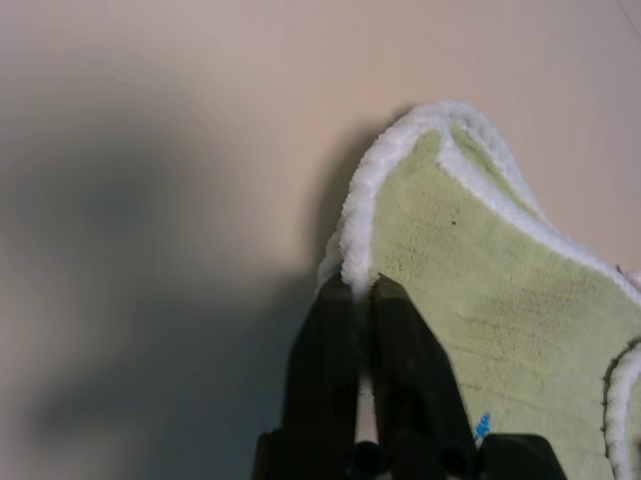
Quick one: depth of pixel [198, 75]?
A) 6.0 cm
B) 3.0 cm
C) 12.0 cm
C)
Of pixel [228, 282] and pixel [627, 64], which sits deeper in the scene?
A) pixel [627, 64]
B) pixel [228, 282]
A)
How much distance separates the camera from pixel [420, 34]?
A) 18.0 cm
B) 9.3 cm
A)
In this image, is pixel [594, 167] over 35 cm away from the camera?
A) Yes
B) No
B)
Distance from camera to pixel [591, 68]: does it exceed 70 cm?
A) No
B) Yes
A)
